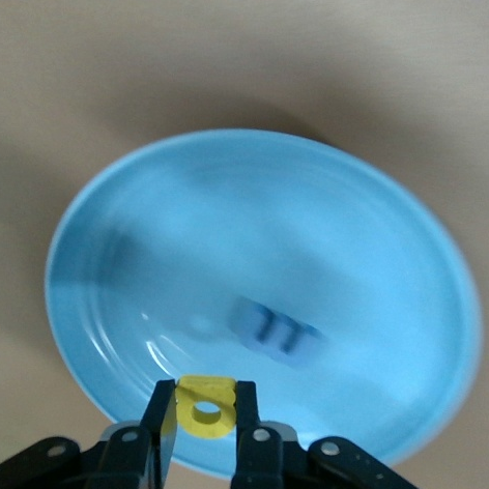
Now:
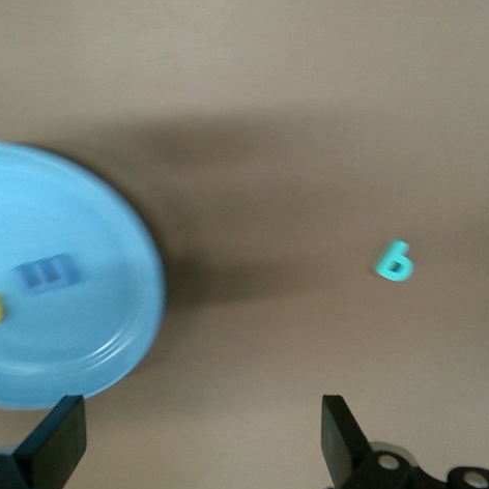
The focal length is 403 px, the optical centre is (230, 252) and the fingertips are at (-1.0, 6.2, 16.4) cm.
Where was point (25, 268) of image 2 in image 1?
[265, 315]
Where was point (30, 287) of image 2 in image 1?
[257, 338]
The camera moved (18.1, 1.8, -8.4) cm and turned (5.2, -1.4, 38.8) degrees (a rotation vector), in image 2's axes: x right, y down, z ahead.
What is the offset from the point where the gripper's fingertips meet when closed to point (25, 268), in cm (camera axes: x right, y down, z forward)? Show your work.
Same point in image 1: (265, 315)
Lens distortion: small
Without the rotation = (265, 315) rotated by (-5.2, 1.4, -38.8) degrees = (319, 311)
Disparity in x = 319 - 25 = 294 px
Pixels from centre = 319 - 230 = 89 px
Depth = (focal length * move right - pixels from centre * move ahead) / disparity = (403 * 18.1 - 89 * (-8.4)) / 294 = (7294.3 - (-747.6)) / 294 = 8041.9 / 294 = 27.4 cm
Right of the camera = (x - centre x) * depth / focal length = (25 - 230) * 27.4 / 403 = -13.9 cm
Down from the camera = (y - centre y) * depth / focal length = (268 - 252) * 27.4 / 403 = 1.1 cm
From the fingertips = (right, down, depth) - fingertips = (-13.9, 1.1, 27.4) - (-1.0, 6.2, 16.4) = (-12.9, -5.1, 11.0) cm
Between the fingers? no
